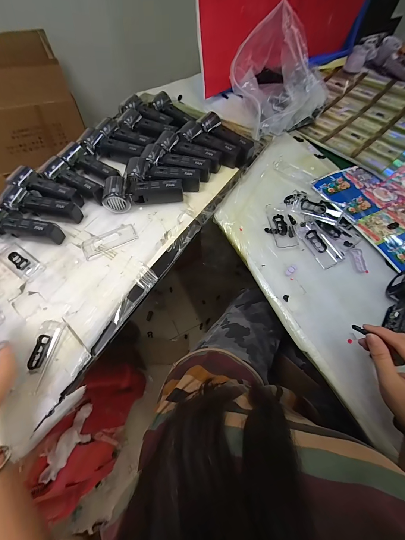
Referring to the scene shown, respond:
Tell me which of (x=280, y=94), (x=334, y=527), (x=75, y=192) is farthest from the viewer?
(x=280, y=94)

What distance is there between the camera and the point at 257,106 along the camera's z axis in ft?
1.883

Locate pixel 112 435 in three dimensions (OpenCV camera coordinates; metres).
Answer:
(-0.297, 0.543, 0.737)

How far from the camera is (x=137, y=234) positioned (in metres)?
0.462

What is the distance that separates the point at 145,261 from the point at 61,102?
1.259m

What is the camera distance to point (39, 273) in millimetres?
431

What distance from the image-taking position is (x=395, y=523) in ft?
0.527

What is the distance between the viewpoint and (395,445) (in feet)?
1.017

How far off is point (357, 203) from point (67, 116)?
1.434 m

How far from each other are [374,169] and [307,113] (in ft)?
0.741

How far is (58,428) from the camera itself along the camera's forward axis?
555 mm

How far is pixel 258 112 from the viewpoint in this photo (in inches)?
22.60

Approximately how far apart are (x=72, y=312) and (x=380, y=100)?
1.061m

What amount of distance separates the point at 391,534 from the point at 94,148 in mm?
733

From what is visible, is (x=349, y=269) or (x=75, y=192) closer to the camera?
(x=349, y=269)

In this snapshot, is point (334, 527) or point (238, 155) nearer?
point (334, 527)

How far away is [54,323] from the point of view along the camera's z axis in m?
0.383

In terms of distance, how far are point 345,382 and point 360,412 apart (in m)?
0.040

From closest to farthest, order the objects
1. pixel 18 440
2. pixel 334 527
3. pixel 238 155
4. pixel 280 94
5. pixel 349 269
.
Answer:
pixel 334 527
pixel 18 440
pixel 349 269
pixel 238 155
pixel 280 94

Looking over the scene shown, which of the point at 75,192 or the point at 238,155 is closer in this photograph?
the point at 75,192

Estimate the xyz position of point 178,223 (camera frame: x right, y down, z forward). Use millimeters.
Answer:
(-52, -99, 478)

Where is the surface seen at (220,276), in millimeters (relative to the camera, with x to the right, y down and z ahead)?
(99, 34, 1225)

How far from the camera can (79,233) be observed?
1.554ft
